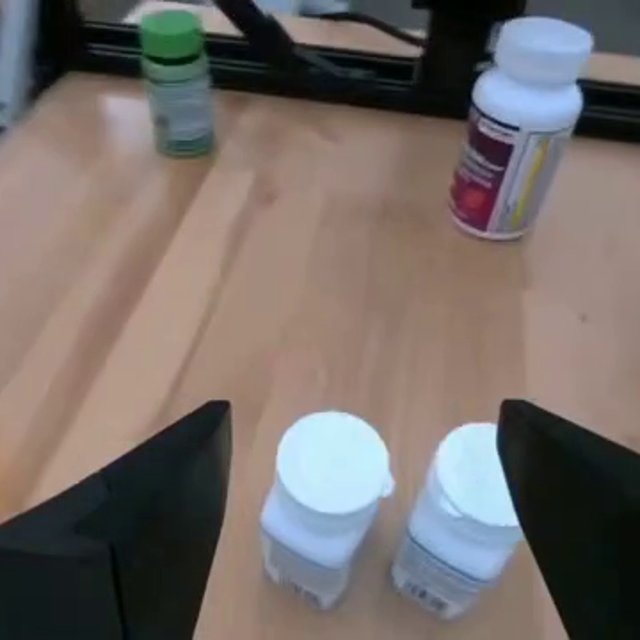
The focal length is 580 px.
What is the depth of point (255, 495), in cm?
27.4
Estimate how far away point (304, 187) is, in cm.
44.0
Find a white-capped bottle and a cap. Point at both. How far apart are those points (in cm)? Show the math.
White-capped bottle: at (331, 488), depth: about 19.4 cm
Cap: at (544, 45), depth: about 32.2 cm
Offset across the image: about 24.7 cm
Depth offset = 32.2 - 19.4 = 12.8 cm
Straight-line distance = sqrt(offset across the image^2 + depth offset^2) = sqrt(24.7^2 + 12.8^2) = 27.8 cm
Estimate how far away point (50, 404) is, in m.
0.304
